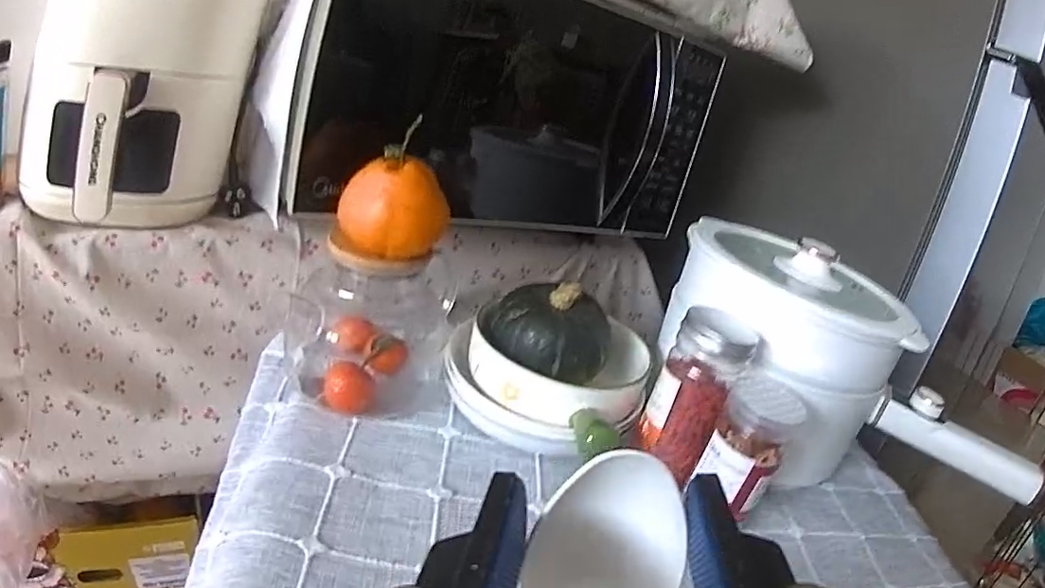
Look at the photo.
Toward the squash seen at x=546, y=328: does the white spoon seen at x=605, y=562 go closer to the camera or farther from the camera? farther
Does the squash seen at x=546, y=328 measure more than 0.056 m in width? Write 1 for yes and 0 for no. 1
The white spoon seen at x=605, y=562 doesn't move. Which direction in the frame, up or down, does the squash seen at x=546, y=328 have to travel to reach it? down
